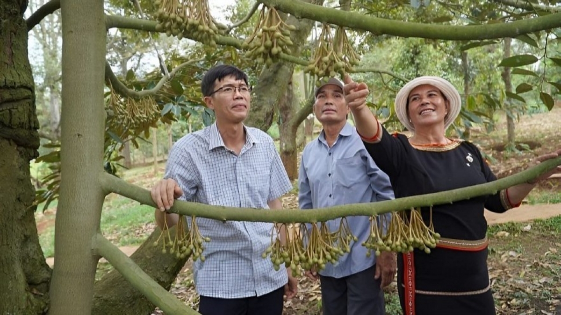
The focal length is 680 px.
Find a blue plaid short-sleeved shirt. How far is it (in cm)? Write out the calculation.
Location: (232, 190)
Endpoints: (215, 125), (244, 296)
Size in the image = sqrt((244 - 215)**2 + (296 - 125)**2) = 173 px
Real size ~ 67.3 cm
Depth = focal length * real size / size in the image = 680 * 67.3 / 173 = 264.5 cm
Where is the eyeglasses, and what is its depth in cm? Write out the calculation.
Location: (233, 89)
Endpoints: (208, 94), (251, 88)
Size in the image = sqrt((251 - 208)**2 + (94 - 88)**2) = 43 px
Real size ~ 16.7 cm
Depth = focal length * real size / size in the image = 680 * 16.7 / 43 = 264.1 cm
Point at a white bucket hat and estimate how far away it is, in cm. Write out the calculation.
Location: (436, 84)
Endpoints: (395, 102), (459, 96)
Size in the image = sqrt((459 - 395)**2 + (102 - 96)**2) = 64 px
Real size ~ 26.3 cm
Depth = focal length * real size / size in the image = 680 * 26.3 / 64 = 279.4 cm
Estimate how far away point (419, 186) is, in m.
2.592
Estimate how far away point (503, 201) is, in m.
2.654
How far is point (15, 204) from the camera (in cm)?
188.1
